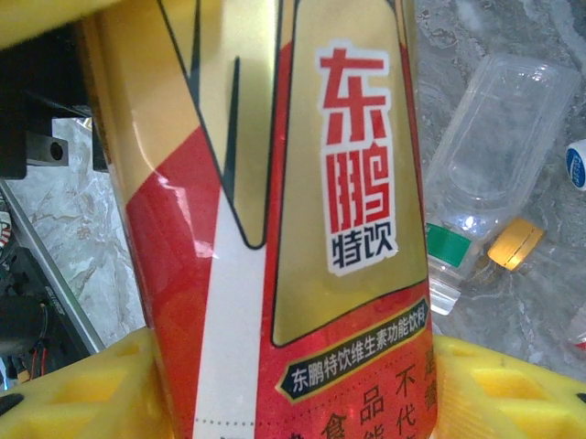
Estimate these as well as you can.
**Identify the one closer to the camera: the surface at 306,299 or the surface at 17,190.
[1] the surface at 17,190
[2] the surface at 306,299**
2

**Find the depth of the surface at 118,63.
[1] 5.4 cm
[2] 14.0 cm
[3] 8.7 cm**
1

**I'd like the distance from the camera to the surface at 555,390.
[1] 10.0 cm
[2] 4.4 cm
[3] 6.6 cm**
3

